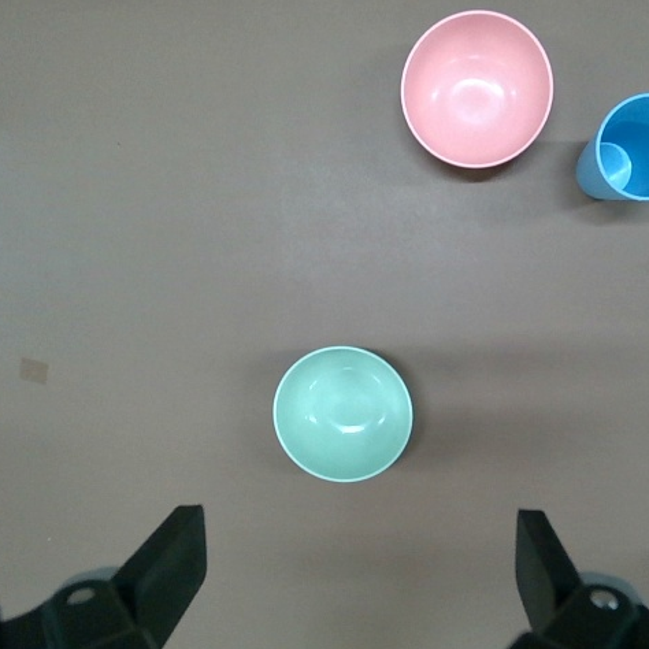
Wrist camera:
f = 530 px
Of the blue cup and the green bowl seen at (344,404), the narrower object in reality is the blue cup.
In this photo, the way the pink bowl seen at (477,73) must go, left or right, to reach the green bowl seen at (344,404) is left.
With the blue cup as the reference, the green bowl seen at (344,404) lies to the left in the picture.
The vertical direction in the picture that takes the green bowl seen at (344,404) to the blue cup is up.
